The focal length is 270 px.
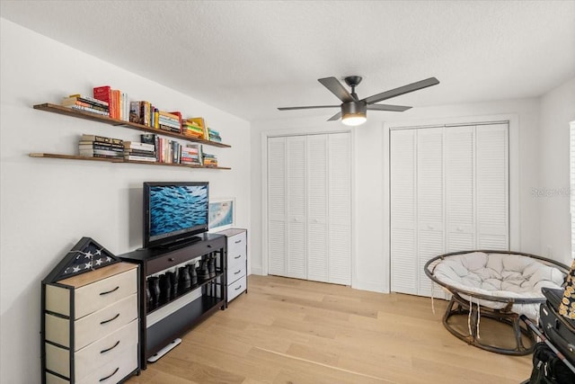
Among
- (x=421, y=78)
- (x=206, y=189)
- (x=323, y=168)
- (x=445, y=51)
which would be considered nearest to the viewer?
(x=445, y=51)

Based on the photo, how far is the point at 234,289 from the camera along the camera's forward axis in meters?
3.53

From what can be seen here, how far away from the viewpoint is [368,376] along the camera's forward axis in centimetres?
218

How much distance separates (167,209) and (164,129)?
0.77 m

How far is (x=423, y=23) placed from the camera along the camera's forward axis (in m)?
1.75

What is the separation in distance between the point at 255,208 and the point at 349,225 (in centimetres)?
155

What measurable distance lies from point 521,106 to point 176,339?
4.64 meters

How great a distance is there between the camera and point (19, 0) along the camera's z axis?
5.03 ft

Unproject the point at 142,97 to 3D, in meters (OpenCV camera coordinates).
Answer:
(-1.39, -0.90, 2.63)

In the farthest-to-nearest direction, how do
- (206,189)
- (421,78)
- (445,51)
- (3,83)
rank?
(206,189) > (421,78) > (445,51) > (3,83)

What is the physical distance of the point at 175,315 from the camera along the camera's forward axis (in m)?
2.97

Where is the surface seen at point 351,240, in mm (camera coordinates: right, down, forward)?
(948, 716, 4055)

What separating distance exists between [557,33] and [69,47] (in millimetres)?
3464

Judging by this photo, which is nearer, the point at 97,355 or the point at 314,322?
the point at 97,355

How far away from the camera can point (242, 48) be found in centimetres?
207

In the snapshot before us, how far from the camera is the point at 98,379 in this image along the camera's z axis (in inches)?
73.6

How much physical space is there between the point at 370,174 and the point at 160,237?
9.26 feet

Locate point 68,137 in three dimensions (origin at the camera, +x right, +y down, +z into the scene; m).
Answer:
(-1.62, -0.41, 2.04)

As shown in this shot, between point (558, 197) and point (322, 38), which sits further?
point (558, 197)

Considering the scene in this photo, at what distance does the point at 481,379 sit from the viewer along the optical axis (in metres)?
2.13

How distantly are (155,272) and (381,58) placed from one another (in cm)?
259

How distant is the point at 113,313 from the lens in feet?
6.44

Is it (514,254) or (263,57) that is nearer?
(263,57)
